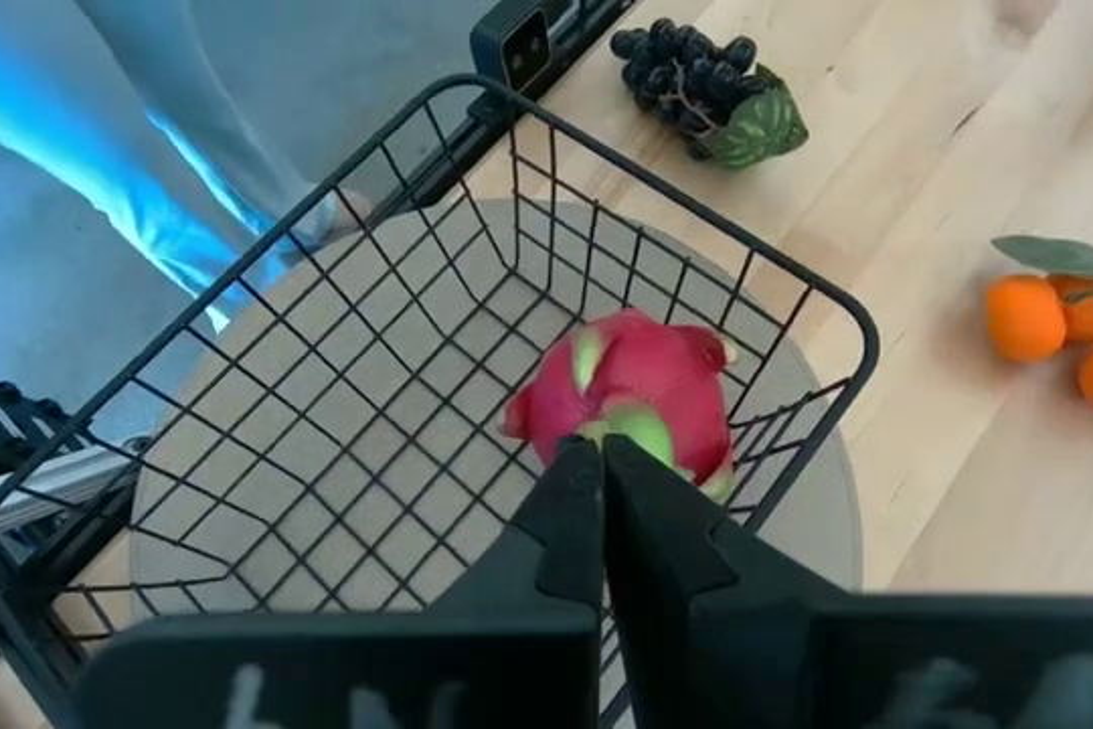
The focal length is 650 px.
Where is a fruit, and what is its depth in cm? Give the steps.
Location: (1023, 302)
Endpoints: (1026, 276), (1026, 361)
Size in the image = 361 - 276 = 85 px
Actual size ≈ 4.3 cm
Distance from the camera = focal length * actual size / size in the image = 650 * 4.3 / 85 = 32.9 cm
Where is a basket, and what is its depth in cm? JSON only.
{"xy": [343, 436], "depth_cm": 36.5}
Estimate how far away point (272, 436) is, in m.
0.36
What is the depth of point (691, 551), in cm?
6.7
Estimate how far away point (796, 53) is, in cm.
43.8
